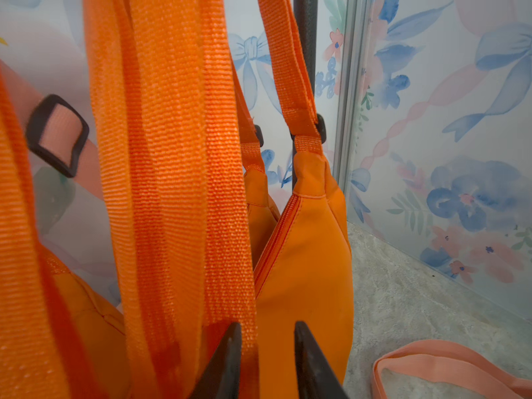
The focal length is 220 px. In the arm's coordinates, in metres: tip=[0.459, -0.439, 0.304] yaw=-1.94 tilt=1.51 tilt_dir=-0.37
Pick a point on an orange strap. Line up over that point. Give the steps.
Orange strap: at (8, 352)
Where the gripper would land: (268, 329)
Error right in the picture ≈ -0.072 m
Error up in the picture ≈ -0.021 m
Picture right, in the arm's axes = (cos(yaw), sin(yaw)) = (cos(-1.94), sin(-1.94)) = (-0.361, -0.933)
Picture up, in the arm's axes = (-sin(yaw), cos(yaw)) = (0.933, -0.361)
Move = error right × picture right + error up × picture up = -0.072 × (-0.361, -0.933) + (-0.021) × (0.933, -0.361) = (0.006, 0.075) m
New position = tip + move = (0.459, -0.439) + (0.006, 0.075) = (0.465, -0.364) m
Length of the move = √(0.006² + 0.075²) = 0.075 m
Lined up before moving (within 0.02 m)? 0.075 ≥ 0.02, so no
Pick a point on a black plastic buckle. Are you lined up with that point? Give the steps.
Black plastic buckle: at (41, 114)
Where the gripper would land: (268, 329)
Error right in the picture ≈ -0.118 m
Error up in the picture ≈ 0.072 m
Picture right, in the arm's axes = (cos(yaw), sin(yaw)) = (cos(-1.94), sin(-1.94)) = (-0.361, -0.933)
Picture up, in the arm's axes = (-sin(yaw), cos(yaw)) = (0.933, -0.361)
Move = error right × picture right + error up × picture up = -0.118 × (-0.361, -0.933) + 0.072 × (0.933, -0.361) = (0.110, 0.084) m
New position = tip + move = (0.459, -0.439) + (0.110, 0.084) = (0.569, -0.355) m
Length of the move = √(0.110² + 0.084²) = 0.138 m
Lined up (within 0.02 m)? 0.138 ≥ 0.02, so no
